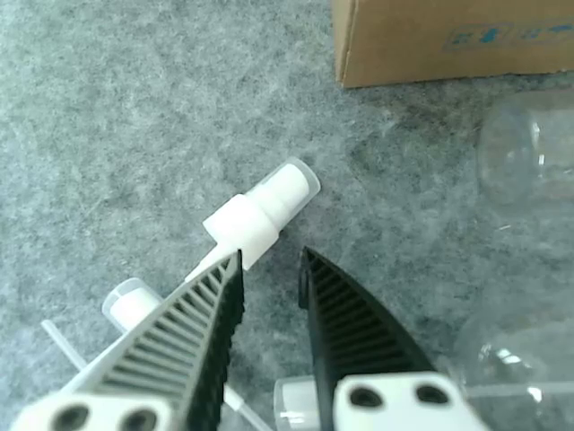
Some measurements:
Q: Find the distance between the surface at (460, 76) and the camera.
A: 0.149 m
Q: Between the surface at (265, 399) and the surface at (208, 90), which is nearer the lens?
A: the surface at (265, 399)
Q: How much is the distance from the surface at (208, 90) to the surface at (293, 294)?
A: 0.087 m
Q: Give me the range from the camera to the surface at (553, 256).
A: 0.135 m
